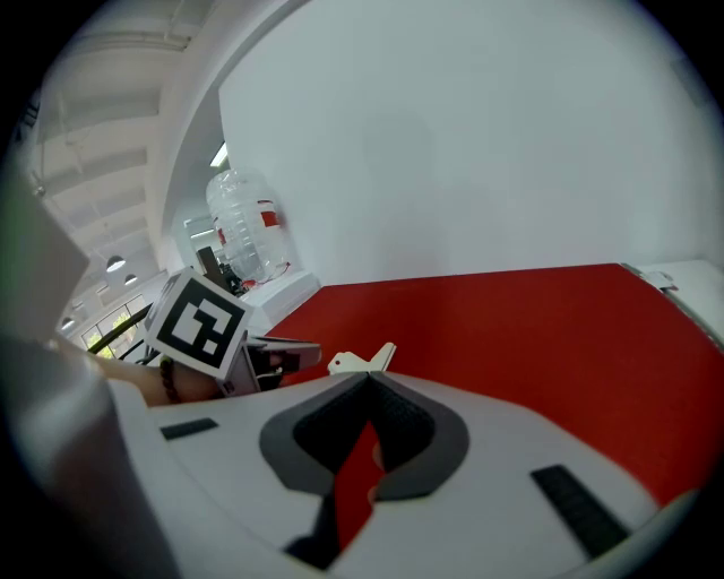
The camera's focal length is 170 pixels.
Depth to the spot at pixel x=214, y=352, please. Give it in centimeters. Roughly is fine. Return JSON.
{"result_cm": 10}
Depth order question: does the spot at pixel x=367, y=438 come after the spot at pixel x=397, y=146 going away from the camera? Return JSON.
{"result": false}
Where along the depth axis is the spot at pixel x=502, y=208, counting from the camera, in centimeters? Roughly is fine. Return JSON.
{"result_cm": 38}
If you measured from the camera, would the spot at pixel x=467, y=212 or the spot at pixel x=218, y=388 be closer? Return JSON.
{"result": "spot at pixel x=218, y=388"}
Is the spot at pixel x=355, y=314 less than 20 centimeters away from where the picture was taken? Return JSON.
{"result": false}
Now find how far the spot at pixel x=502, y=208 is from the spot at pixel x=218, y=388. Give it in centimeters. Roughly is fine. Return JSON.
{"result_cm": 66}
